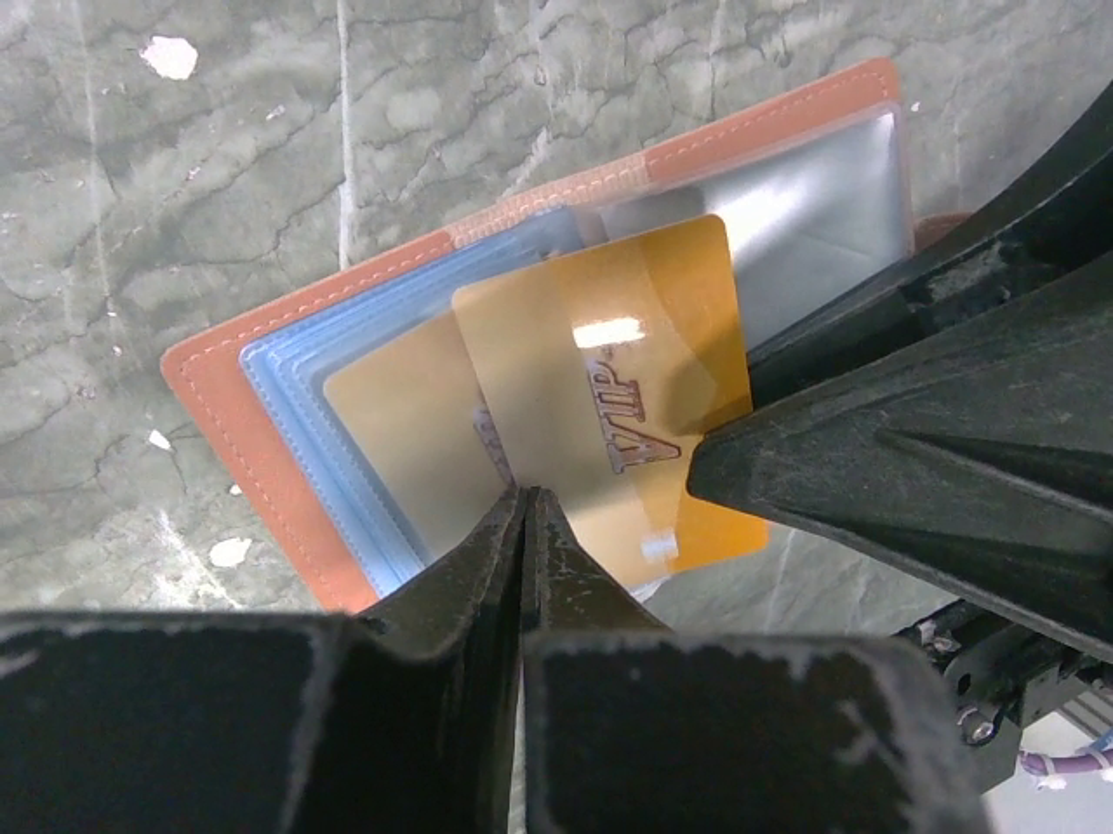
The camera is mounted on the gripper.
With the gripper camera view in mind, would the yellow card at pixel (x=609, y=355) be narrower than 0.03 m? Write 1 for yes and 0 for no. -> 0
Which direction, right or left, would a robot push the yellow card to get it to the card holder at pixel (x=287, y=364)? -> Left
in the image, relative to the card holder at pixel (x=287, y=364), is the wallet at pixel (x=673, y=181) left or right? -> Right
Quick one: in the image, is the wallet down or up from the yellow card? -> Up
